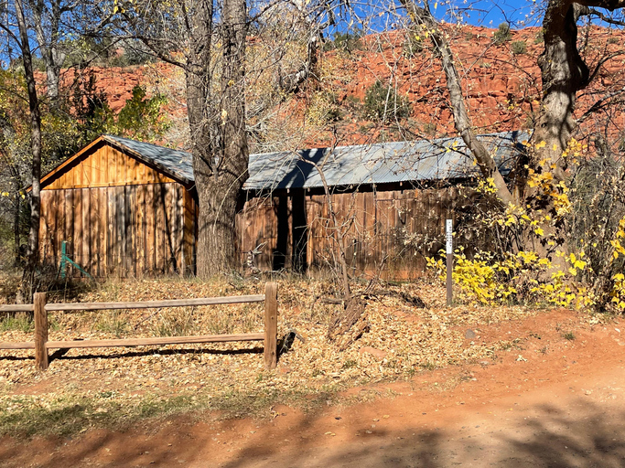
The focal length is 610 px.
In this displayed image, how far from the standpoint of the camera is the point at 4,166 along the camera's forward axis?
76.7ft

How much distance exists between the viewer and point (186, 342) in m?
7.99

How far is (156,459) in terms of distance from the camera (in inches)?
218

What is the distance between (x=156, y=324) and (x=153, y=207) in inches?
289

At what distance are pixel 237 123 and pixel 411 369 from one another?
21.4 feet

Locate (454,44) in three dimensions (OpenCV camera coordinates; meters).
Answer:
(2.86, -3.82, 12.19)

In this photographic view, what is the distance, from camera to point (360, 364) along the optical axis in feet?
25.7

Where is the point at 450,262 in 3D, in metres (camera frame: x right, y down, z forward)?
(2.28, 0.48, 10.00)

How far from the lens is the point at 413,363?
781 centimetres

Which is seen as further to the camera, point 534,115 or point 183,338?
point 534,115

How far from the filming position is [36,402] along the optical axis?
730cm

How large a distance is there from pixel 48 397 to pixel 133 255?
32.2ft

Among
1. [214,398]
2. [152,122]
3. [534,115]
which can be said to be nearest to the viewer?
[214,398]

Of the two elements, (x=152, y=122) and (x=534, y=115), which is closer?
(x=534, y=115)

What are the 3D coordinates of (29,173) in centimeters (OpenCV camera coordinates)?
(-970, -209, 2112)

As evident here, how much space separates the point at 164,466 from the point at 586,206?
8513mm

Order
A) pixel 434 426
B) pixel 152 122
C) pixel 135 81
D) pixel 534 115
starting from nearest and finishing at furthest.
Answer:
pixel 434 426
pixel 534 115
pixel 152 122
pixel 135 81

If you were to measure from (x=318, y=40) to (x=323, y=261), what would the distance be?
22.2 ft

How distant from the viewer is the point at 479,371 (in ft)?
24.4

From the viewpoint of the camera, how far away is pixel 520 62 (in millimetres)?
32652

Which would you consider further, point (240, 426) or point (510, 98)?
point (510, 98)

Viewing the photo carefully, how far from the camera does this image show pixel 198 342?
797 centimetres

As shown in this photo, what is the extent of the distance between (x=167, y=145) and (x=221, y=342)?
2273 centimetres
